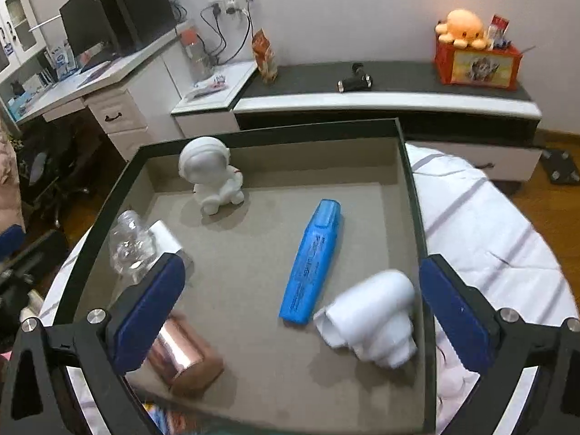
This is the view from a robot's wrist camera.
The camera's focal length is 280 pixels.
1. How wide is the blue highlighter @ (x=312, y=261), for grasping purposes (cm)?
2.7 cm
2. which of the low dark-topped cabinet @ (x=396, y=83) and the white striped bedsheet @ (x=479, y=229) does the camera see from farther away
the low dark-topped cabinet
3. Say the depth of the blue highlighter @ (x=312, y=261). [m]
0.198 m
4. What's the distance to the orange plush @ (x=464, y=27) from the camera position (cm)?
74.3 cm
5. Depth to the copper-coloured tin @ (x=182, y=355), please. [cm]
13.6 cm
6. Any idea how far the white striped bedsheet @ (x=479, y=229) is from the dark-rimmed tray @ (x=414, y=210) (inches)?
3.2 in
